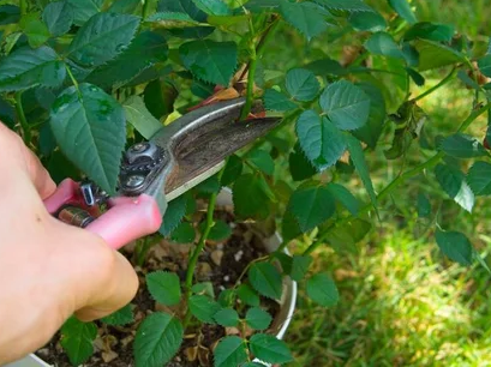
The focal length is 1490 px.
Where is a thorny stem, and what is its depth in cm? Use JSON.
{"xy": [401, 178], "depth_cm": 79.1}
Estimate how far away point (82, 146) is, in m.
0.648
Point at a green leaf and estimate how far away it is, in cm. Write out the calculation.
Location: (90, 132)
Endpoints: (72, 86), (113, 191)
Size in pixels = sqrt((113 - 72)^2 + (191 - 86)^2) = 113 px
Physical size ≈ 4.9 cm
Distance from the camera = focal length * physical size / size in pixels = 1490 * 4.9 / 113 = 64.6 cm
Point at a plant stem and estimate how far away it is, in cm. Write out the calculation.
Location: (23, 120)
Endpoints: (16, 94), (30, 148)
Size in pixels = sqrt((30 - 16)^2 + (148 - 94)^2) = 56 px
Physical size ≈ 2.9 cm
Distance from the camera = focal length * physical size / size in pixels = 1490 * 2.9 / 56 = 77.2 cm
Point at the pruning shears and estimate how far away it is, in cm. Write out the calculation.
Location: (160, 173)
Endpoints: (69, 223), (261, 108)
Size in pixels = sqrt((261 - 69)^2 + (223 - 108)^2) = 224 px
Physical size ≈ 10.4 cm
Distance from the camera = focal length * physical size / size in pixels = 1490 * 10.4 / 224 = 69.2 cm
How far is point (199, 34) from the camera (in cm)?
72.9
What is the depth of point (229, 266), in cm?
91.6
